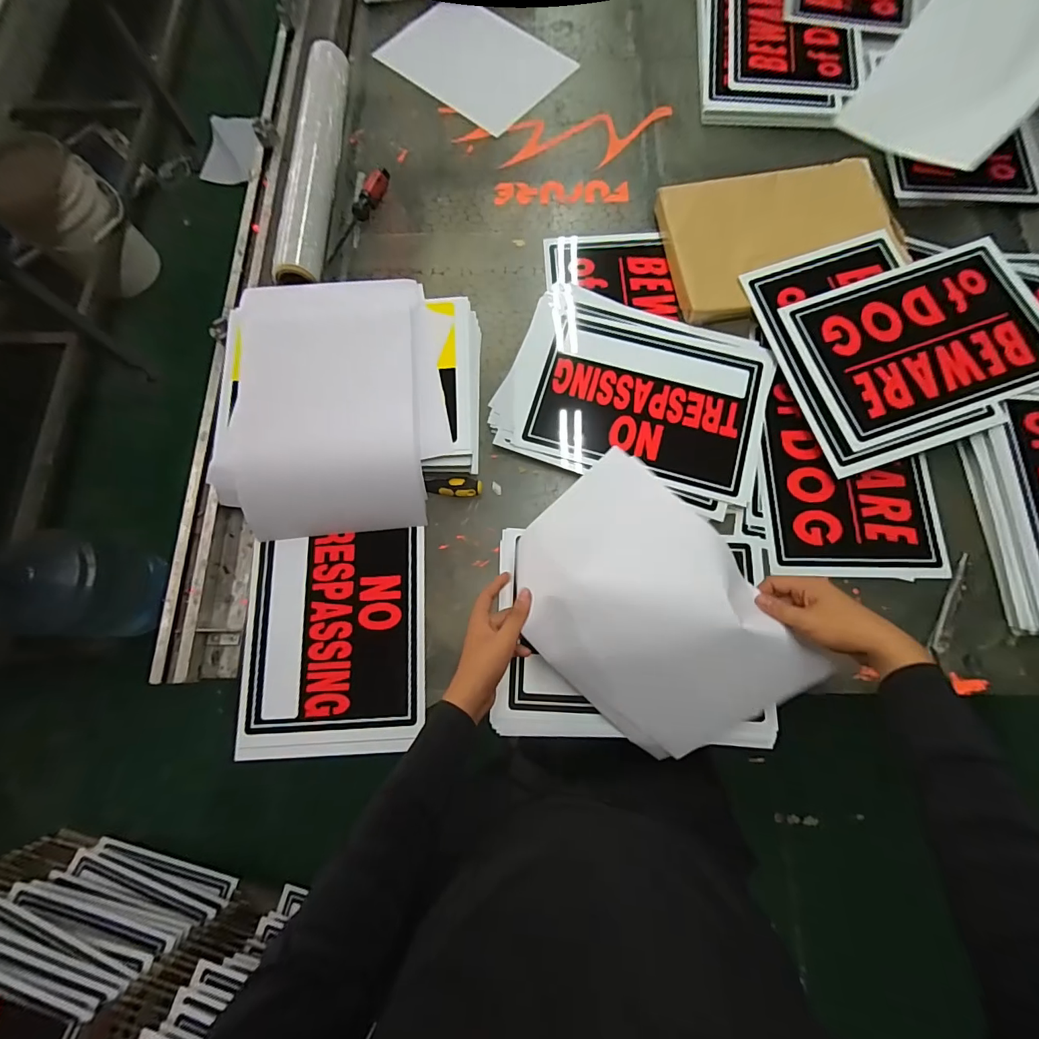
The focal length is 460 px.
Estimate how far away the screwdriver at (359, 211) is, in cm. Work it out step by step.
Edges: (376, 169), (331, 265)
Physical size parallel to the image plane ≈ 18.7 cm
Apparent size = sqrt((376 - 331)^2 + (265 - 169)^2) = 106 px
Depth = focal length * physical size / apparent size = 460 * 18.7 / 106 = 81.2 cm
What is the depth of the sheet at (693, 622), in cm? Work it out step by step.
Edges: (546, 508), (747, 721)
Physical size parallel to the image plane ≈ 35.8 cm
Apparent size = sqrt((747 - 546)^2 + (721 - 508)^2) = 293 px
Depth = focal length * physical size / apparent size = 460 * 35.8 / 293 = 56.2 cm
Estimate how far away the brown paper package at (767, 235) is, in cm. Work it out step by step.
Edges: (667, 261), (888, 206)
Physical size parallel to the image plane ≈ 37.9 cm
Apparent size = sqrt((888 - 667)^2 + (261 - 206)^2) = 228 px
Depth = focal length * physical size / apparent size = 460 * 37.9 / 228 = 76.5 cm
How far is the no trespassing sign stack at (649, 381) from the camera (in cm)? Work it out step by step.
Edges: (492, 397), (754, 477)
Physical size parallel to the image plane ≈ 42.7 cm
Apparent size = sqrt((754 - 492)^2 + (477 - 397)^2) = 274 px
Depth = focal length * physical size / apparent size = 460 * 42.7 / 274 = 71.7 cm
